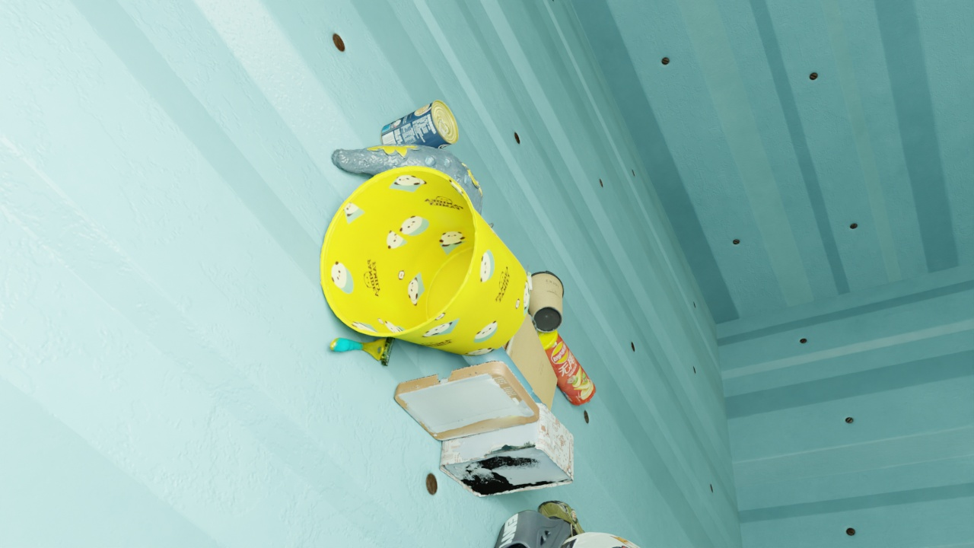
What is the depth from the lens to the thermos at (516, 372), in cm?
113.9
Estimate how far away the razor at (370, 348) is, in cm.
93.1
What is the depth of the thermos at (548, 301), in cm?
144.7
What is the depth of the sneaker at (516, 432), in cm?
122.3
